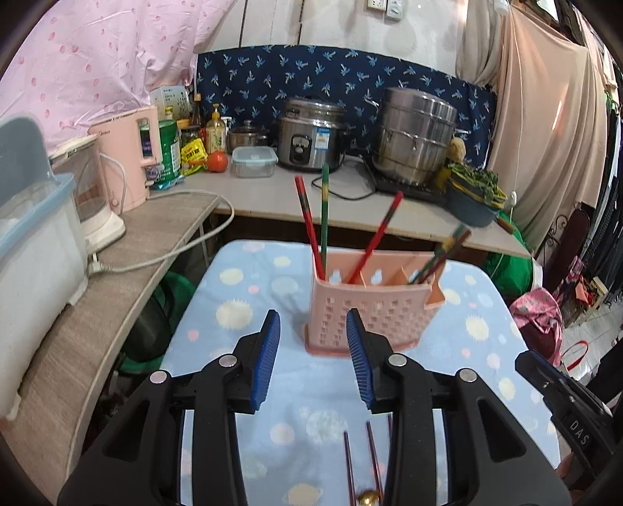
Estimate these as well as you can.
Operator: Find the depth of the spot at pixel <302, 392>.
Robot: 27.8 centimeters
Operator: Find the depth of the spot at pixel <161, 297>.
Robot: 54.0 centimeters
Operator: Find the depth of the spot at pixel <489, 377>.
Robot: 28.4 centimeters
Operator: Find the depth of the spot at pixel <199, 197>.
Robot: 54.4 centimeters
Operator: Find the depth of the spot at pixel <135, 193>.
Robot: 46.5 centimeters
